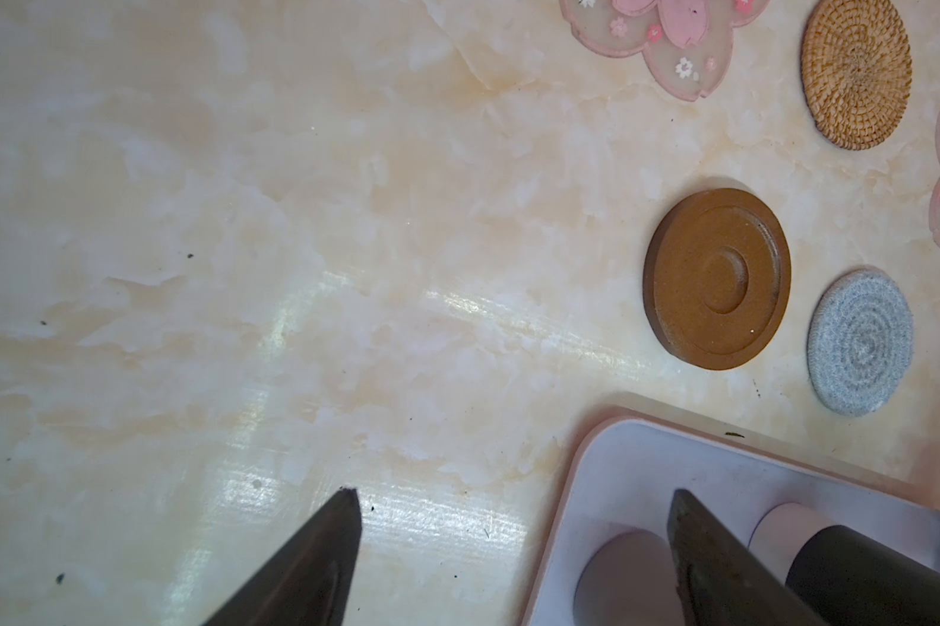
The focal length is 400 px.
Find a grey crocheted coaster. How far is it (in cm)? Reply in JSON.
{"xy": [860, 336], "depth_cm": 30.1}
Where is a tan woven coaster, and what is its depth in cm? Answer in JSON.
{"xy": [856, 44], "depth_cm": 28.4}
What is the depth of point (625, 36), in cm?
23.5
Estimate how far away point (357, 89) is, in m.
0.20
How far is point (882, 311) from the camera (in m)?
0.31
